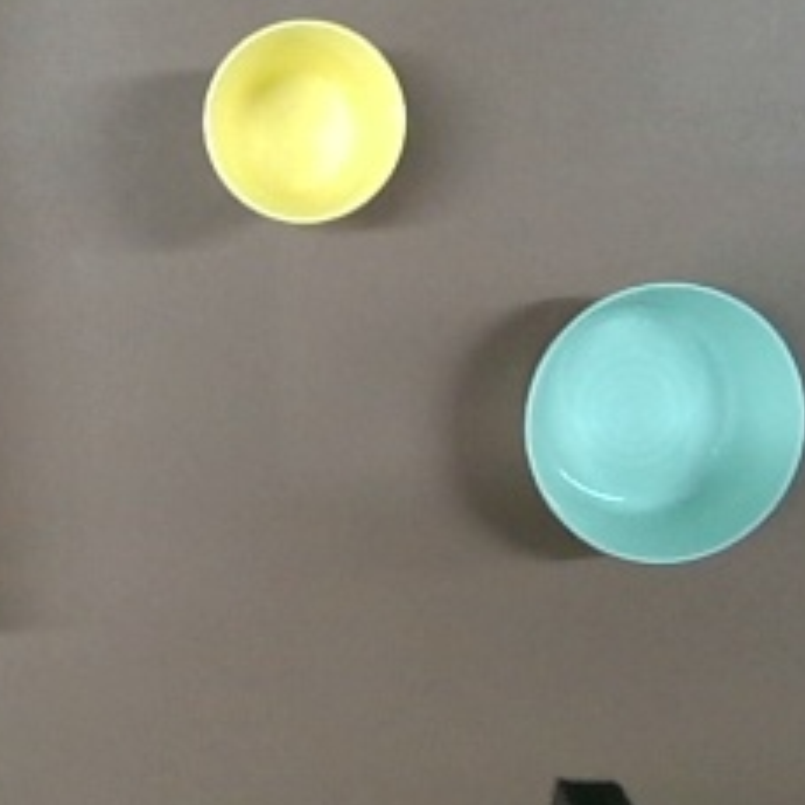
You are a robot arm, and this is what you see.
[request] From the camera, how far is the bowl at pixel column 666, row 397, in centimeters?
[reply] 61 centimeters.
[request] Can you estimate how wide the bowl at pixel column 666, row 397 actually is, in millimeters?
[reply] 117 millimeters.
